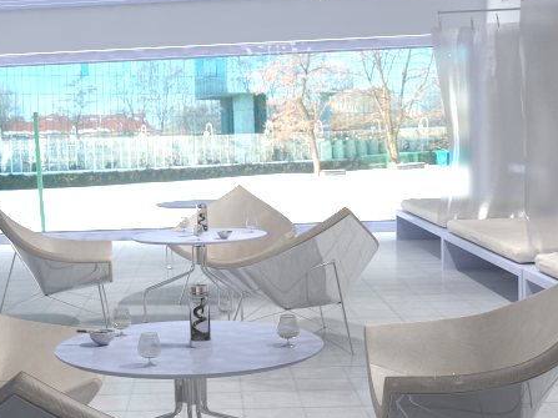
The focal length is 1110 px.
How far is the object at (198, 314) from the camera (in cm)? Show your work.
Edge pixels: (198, 282), (200, 341)
Real size ≈ 18.0 cm
Apparent size = √((200 - 198)² + (341 - 282)²) = 59 px
Distance = focal length × real size / apparent size = 1110 × 18.0 / 59 = 338.6 cm
